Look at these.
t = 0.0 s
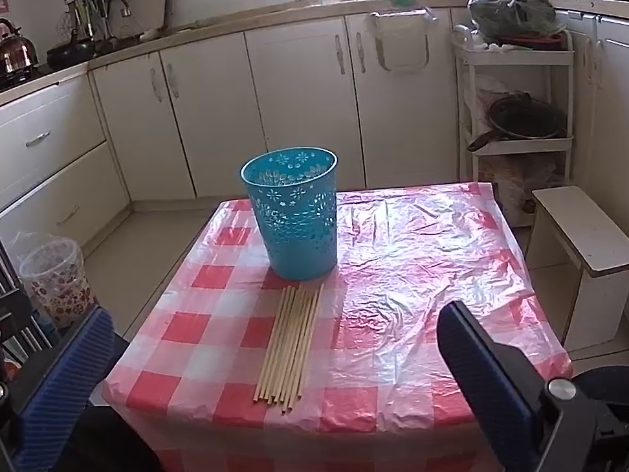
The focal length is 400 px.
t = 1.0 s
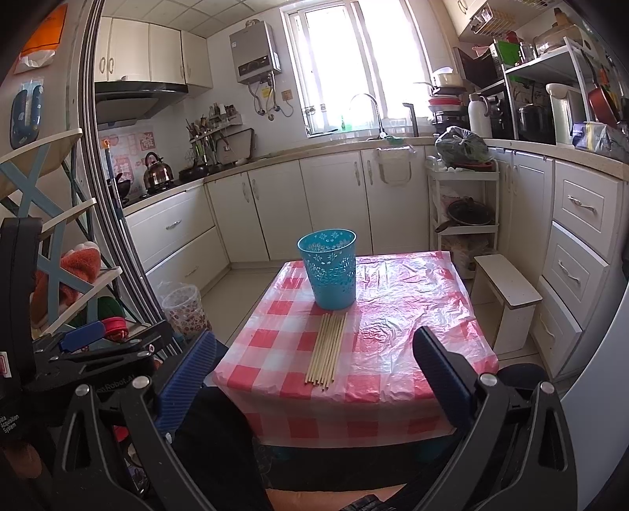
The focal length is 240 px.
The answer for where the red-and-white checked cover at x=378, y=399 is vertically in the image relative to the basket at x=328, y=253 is down.
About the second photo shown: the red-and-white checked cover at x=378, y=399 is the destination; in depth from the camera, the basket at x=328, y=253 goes closer
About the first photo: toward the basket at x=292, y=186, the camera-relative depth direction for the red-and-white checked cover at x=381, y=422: farther
